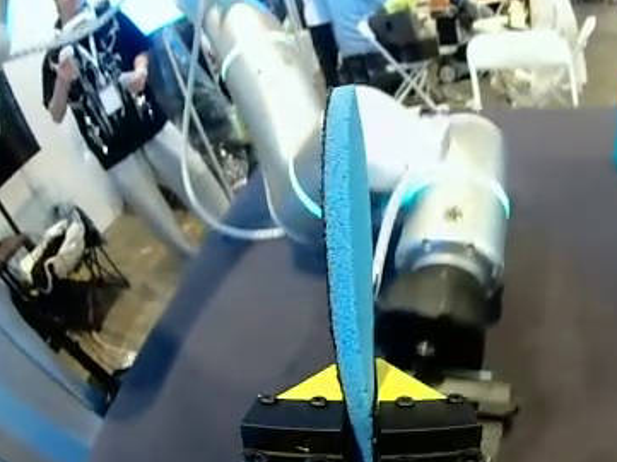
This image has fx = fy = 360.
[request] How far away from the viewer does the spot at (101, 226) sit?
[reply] 276 cm
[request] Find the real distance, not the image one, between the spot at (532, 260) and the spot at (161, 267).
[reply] 207 cm
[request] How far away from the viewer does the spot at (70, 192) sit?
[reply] 243 cm
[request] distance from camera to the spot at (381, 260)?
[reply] 31 cm
